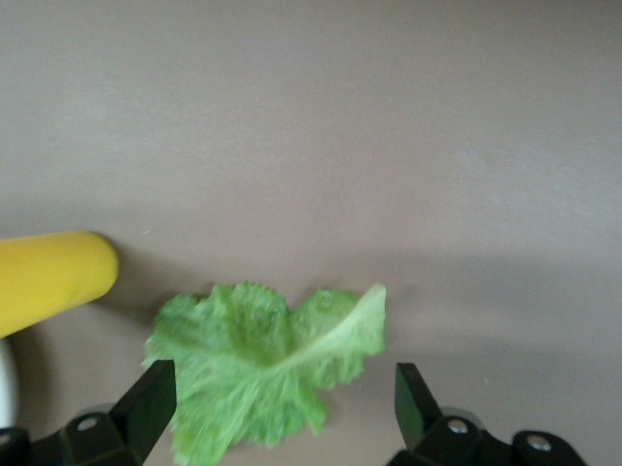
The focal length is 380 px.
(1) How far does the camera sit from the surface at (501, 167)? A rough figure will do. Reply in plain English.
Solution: The surface at (501, 167) sits about 23 centimeters away.
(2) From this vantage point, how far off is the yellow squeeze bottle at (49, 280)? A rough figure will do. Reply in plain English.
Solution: Looks like 19 centimeters.
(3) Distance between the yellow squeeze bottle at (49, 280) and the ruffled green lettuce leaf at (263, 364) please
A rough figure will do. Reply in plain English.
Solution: Roughly 13 centimeters in a straight line.
